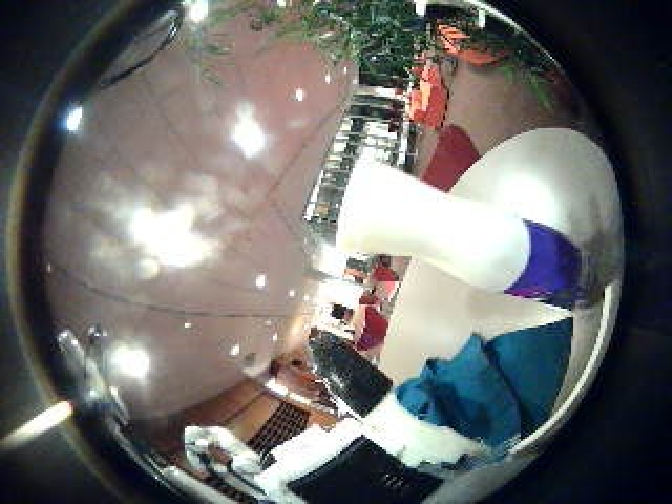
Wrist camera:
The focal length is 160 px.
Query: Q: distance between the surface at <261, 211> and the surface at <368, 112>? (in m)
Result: 5.94
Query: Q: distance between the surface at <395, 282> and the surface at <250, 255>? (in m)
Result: 2.73
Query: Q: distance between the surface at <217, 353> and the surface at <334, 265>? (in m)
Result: 5.00
